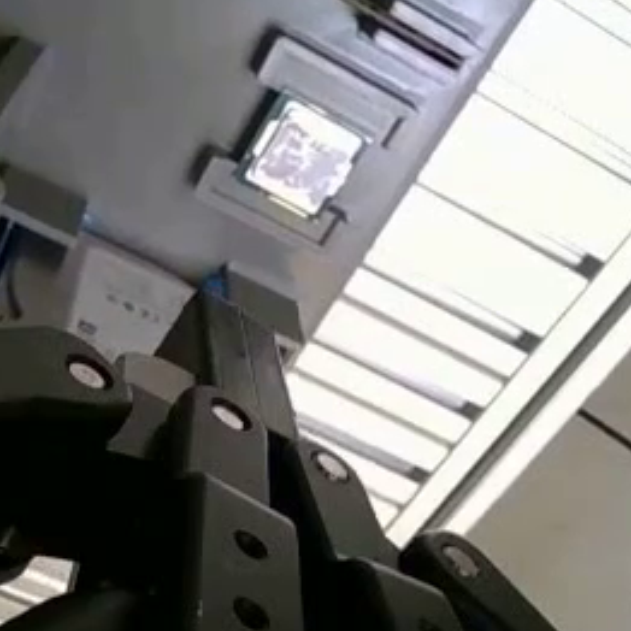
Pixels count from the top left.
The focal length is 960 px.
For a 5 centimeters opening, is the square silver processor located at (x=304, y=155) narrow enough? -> Yep
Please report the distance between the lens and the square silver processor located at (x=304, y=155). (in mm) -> 339 millimeters
